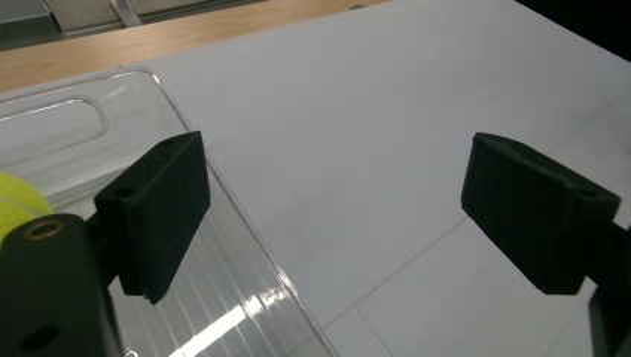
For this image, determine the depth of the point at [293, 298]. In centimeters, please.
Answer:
~18.9 centimeters
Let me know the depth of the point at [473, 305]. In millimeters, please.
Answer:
~206 millimeters
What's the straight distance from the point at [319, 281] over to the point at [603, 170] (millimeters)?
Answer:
~308 millimeters
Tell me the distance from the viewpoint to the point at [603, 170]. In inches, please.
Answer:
~12.2 inches
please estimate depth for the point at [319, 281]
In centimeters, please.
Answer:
~19.8 centimeters
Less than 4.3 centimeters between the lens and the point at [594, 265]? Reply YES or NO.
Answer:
NO
